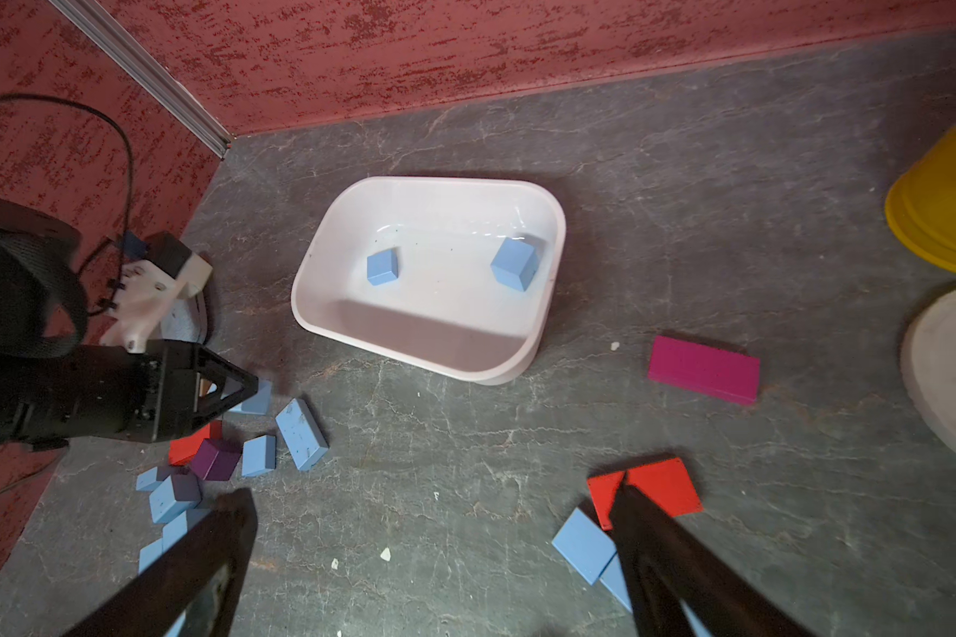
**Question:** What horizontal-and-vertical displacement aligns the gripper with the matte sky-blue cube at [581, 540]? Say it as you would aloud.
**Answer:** Right by ninety-nine millimetres, down by one hundred forty-seven millimetres.

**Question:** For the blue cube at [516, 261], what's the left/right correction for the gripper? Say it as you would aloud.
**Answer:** Right by seventy-four millimetres.

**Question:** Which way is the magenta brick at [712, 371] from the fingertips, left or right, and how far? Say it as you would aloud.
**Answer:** Right by one hundred ninety millimetres.

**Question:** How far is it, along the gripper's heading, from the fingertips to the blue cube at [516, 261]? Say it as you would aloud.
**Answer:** Two hundred thirty-eight millimetres.

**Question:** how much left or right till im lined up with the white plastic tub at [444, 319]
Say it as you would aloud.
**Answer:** Right by thirteen millimetres.

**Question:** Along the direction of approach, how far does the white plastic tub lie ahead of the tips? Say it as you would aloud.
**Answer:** Two hundred forty-nine millimetres.

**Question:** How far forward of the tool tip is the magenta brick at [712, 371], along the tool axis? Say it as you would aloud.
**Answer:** One hundred forty-two millimetres.

